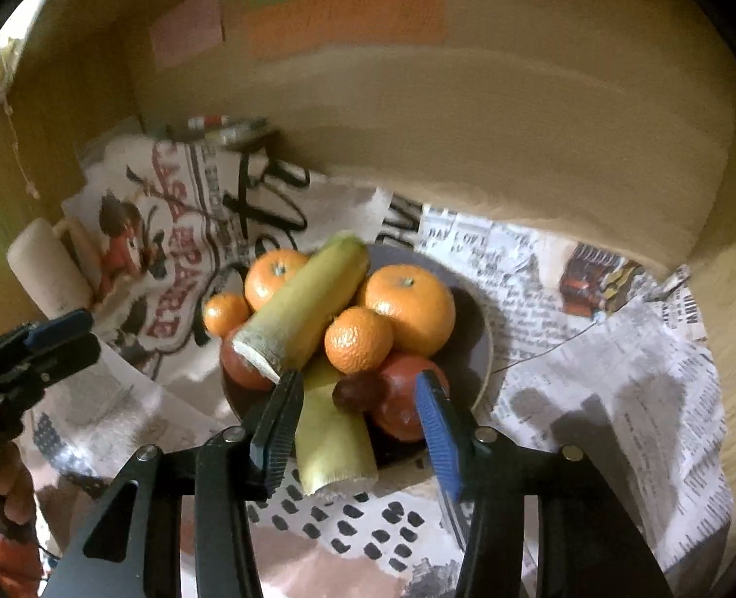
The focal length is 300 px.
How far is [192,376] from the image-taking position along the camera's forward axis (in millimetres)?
205

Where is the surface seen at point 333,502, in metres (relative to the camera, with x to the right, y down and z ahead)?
(-0.019, 0.116, 0.143)

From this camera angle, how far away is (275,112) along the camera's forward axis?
27.6 cm

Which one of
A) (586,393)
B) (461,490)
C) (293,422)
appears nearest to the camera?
(461,490)

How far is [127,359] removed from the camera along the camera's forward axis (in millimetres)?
210

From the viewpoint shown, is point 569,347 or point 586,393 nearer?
point 586,393

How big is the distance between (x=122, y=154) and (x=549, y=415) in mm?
461

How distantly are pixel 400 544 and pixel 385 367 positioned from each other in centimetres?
10.4

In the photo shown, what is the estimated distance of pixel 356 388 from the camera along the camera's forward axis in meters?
0.14

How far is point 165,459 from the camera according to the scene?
6.3cm

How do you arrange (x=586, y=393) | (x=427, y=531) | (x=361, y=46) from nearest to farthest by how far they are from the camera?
(x=427, y=531), (x=586, y=393), (x=361, y=46)

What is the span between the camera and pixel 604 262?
0.25 metres

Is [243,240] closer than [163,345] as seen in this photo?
No

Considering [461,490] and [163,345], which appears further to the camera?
[163,345]

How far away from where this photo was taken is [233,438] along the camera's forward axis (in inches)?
2.79

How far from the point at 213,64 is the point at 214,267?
0.825 feet

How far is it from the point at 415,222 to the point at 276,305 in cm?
19.6

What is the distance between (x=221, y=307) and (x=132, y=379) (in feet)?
0.40

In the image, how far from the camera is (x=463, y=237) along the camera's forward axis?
11.71 inches

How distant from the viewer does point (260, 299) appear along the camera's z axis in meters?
0.20

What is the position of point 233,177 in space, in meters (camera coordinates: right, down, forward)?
(-0.118, -0.107, 0.232)

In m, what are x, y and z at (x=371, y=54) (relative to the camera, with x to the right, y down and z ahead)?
(0.006, -0.220, 0.206)

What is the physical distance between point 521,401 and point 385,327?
0.376 feet
